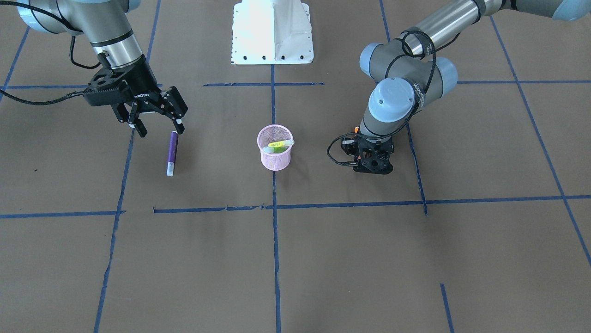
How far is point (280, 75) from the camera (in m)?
1.013
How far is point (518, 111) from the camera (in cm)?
99.5
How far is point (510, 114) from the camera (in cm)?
98.9
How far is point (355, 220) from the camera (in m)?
0.827
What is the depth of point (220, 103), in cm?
96.2
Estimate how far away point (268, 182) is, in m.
0.860
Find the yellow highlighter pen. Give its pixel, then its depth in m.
(277, 144), 0.842 m
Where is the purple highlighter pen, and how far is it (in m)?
(173, 147), 0.881 m
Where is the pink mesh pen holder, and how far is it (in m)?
(269, 134), 0.857 m
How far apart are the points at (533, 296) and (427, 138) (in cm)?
47.0
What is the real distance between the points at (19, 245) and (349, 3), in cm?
122.3
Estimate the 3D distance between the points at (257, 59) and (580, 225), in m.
1.025
